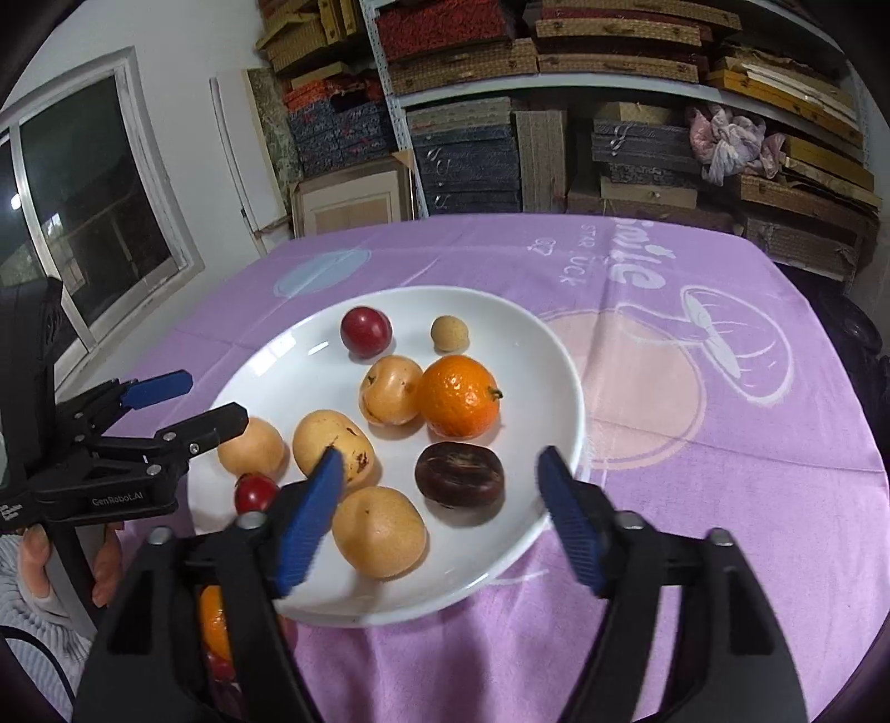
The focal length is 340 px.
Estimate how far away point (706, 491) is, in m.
0.14
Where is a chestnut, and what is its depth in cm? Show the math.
Position in the image: (459, 481)
Edge pixels: (415, 465), (505, 487)
Apparent span = √((505 - 415)² + (487 - 465)²) = 93 px
Physical span ≈ 4.5 cm
Depth = focal length · physical span / apparent span = 340 · 4.5 / 93 = 16.5 cm
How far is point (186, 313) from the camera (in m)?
1.10
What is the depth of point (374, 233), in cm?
57.4
